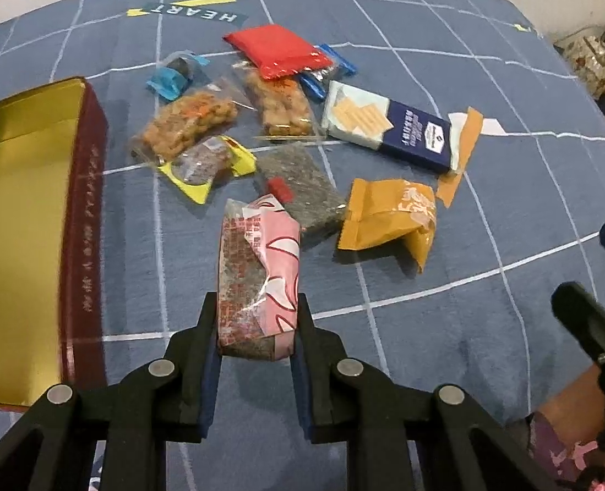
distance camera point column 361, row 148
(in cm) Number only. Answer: 25.5
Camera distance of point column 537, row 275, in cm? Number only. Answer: 23.5
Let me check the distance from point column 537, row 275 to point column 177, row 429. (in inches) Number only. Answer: 11.2
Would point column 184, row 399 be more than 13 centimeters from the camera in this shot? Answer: no
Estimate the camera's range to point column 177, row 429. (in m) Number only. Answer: 0.064
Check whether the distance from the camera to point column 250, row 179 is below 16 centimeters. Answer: no
